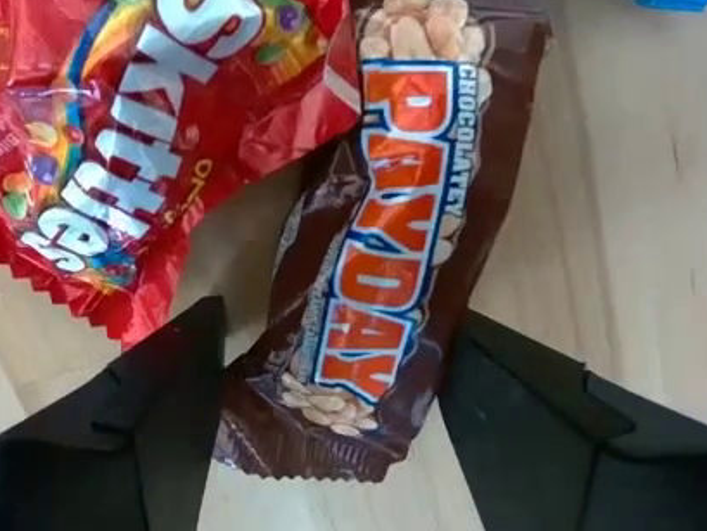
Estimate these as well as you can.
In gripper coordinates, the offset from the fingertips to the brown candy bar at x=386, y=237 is 0.6 cm to the right, 2.6 cm up and 2.0 cm back.
